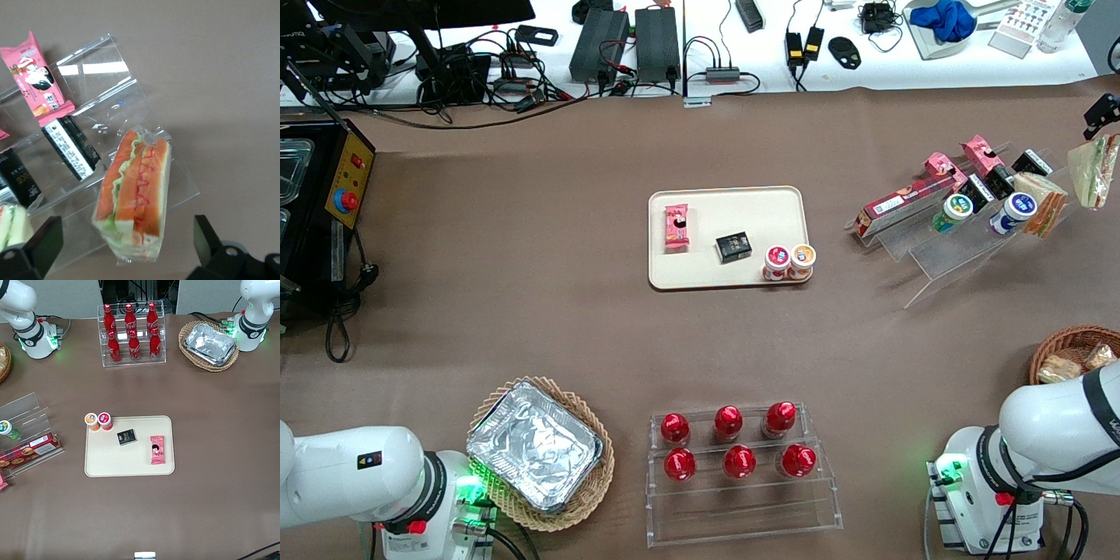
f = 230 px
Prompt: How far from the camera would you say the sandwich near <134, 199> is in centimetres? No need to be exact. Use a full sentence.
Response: The camera sees the sandwich near <134, 199> at a depth of 16 cm.

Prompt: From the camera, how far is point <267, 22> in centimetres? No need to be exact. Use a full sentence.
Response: The distance from the camera to point <267, 22> comes out to 38 cm.

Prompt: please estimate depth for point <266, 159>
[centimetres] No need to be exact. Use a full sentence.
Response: In camera coordinates, point <266, 159> has a depth of 42 cm.

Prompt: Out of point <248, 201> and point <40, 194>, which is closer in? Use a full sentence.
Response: Of point <40, 194> and point <248, 201>, the one nearer the lens is point <40, 194>.

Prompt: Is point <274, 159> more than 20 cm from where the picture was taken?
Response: Yes.

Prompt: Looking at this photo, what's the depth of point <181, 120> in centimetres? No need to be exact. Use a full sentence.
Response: The camera depth at point <181, 120> is 40 cm.

